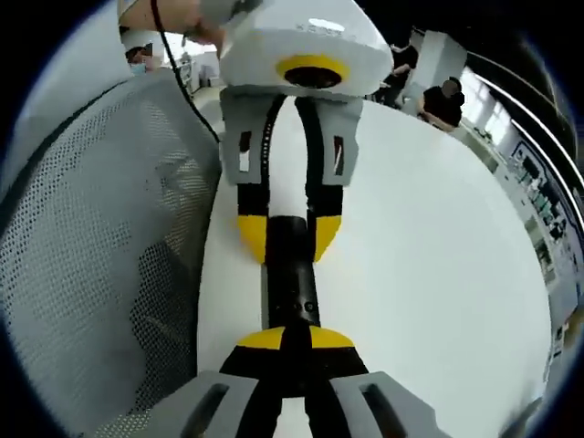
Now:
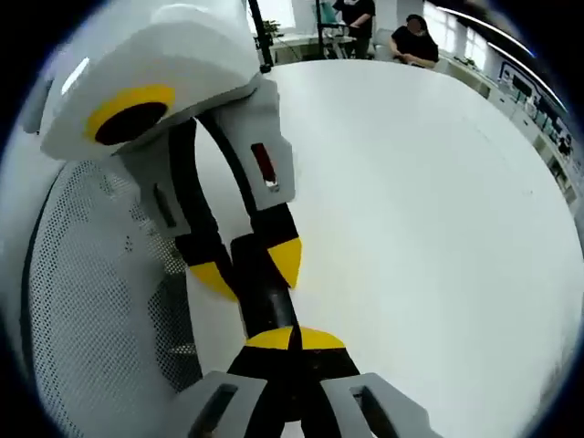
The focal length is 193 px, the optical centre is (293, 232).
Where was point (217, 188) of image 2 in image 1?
hidden
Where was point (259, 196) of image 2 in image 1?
[327, 174]
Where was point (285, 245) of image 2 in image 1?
[329, 219]
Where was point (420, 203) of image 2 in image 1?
[417, 233]
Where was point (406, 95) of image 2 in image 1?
[422, 151]
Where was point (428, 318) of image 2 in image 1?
[414, 319]
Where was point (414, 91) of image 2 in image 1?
[430, 150]
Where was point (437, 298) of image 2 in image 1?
[422, 306]
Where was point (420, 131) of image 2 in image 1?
[426, 182]
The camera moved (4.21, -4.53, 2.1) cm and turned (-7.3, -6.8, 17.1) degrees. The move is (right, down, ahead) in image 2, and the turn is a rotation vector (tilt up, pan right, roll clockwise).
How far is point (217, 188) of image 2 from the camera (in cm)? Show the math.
Same point in image 1: hidden, so can't triangulate
Depth ≈ 21.2 cm
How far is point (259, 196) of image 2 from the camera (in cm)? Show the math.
Same point in image 1: (327, 174)
Lens distortion: small
Corrected for the turn = (327, 174) rotated by (7.3, 6.8, -17.1) degrees = (329, 133)
Shift in x = 329 - 259 = 70 px
Pixels from centre = 329 - 293 = 36 px
Depth = (focal length × move right - pixels from centre × move ahead) / shift = (193 × 4.21 - 36 × 2.1) / 70 = (812.53 - 75.6) / 70 = 736.93 / 70 = 10.5 cm
